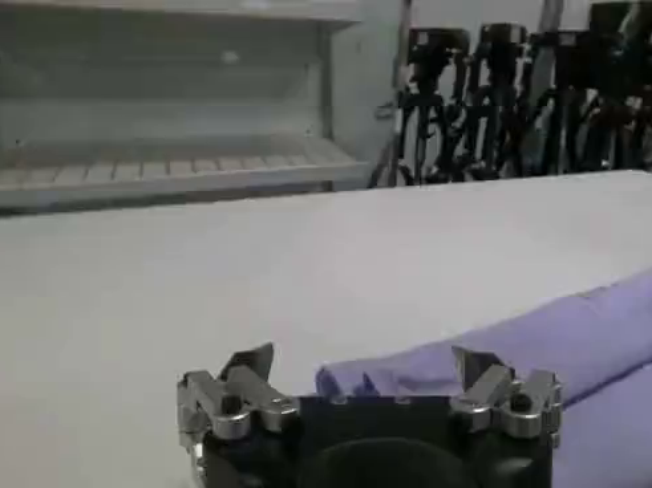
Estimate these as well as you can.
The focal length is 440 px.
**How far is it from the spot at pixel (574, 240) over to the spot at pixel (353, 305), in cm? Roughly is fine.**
33 centimeters.

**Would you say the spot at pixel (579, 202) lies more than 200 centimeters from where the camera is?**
No.

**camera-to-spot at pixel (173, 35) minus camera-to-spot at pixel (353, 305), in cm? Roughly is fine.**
78 centimeters.

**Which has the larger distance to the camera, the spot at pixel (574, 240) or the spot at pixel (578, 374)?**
The spot at pixel (574, 240).

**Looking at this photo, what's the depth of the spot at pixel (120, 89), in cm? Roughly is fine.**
119 centimeters.

